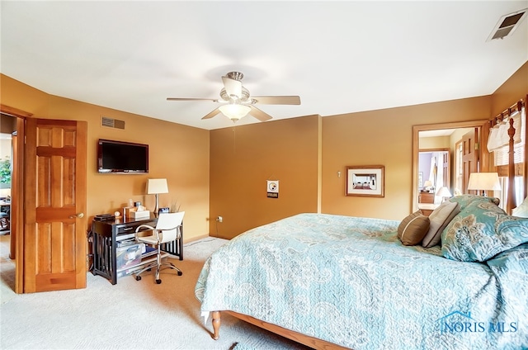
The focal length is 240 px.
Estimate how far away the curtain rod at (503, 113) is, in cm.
247.7
